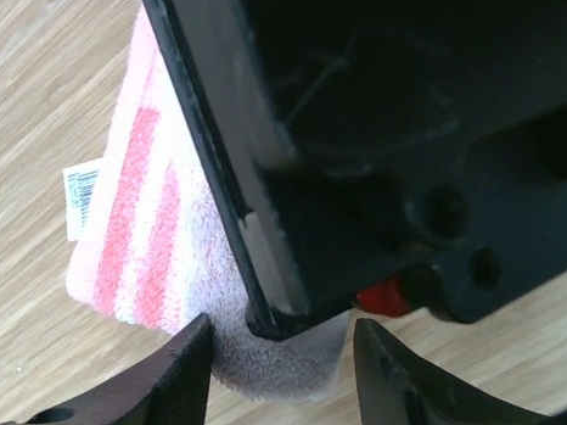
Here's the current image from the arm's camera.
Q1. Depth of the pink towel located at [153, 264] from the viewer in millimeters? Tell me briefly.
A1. Depth: 158 millimetres.

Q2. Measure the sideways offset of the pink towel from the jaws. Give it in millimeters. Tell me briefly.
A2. That's 45 millimetres to the left.

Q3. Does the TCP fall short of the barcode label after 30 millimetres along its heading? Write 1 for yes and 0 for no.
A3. 1

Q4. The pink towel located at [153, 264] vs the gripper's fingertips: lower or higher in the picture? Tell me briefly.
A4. The pink towel located at [153, 264] is higher in the picture.

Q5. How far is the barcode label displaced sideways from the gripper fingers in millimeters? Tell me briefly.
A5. Roughly 89 millimetres to the left.

